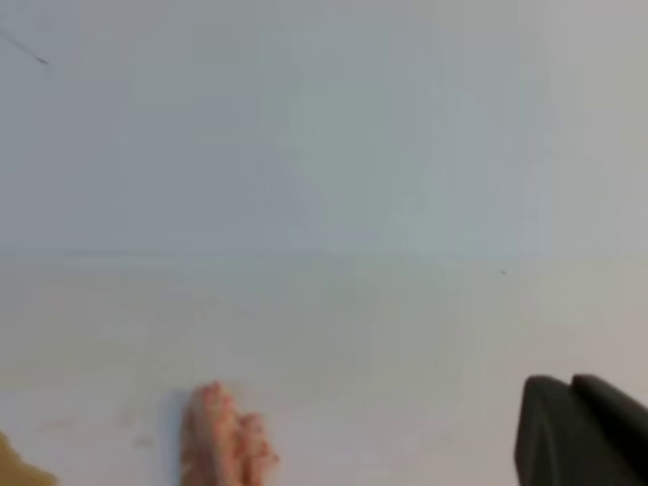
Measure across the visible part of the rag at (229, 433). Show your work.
True span ~ 6.2 cm
Endpoints: (180, 433), (265, 433)
Apparent span = 265 - 180 = 85 px
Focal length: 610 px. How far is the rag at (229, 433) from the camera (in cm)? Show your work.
Distance from the camera = focal length * true span / apparent span = 610 * 6.2 / 85 = 44.5 cm
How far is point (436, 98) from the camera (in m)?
0.560
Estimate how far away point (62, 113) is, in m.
0.549
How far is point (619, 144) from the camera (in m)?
0.598
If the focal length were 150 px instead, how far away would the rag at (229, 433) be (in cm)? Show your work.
Distance from the camera = focal length * true span / apparent span = 150 * 6.2 / 85 = 10.9 cm
